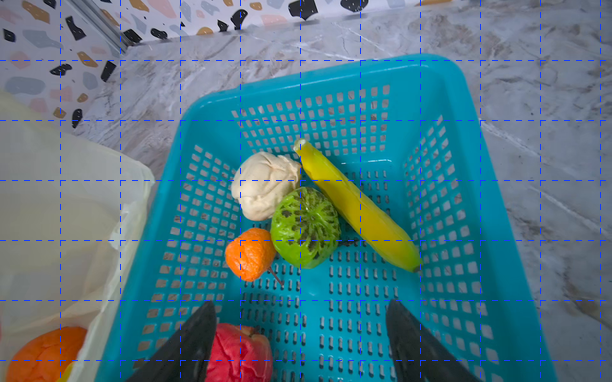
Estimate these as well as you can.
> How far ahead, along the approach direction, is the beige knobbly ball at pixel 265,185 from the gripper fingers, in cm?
14.1 centimeters ahead.
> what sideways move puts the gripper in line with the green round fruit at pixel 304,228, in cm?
Best guess: 0.5 centimeters right.
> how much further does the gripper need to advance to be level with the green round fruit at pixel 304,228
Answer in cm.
Looks like 9.1 centimeters.
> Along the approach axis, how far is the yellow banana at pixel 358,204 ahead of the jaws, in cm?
Something like 12.7 centimeters.
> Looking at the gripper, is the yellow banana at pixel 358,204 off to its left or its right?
right
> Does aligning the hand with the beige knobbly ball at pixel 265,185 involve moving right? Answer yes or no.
No
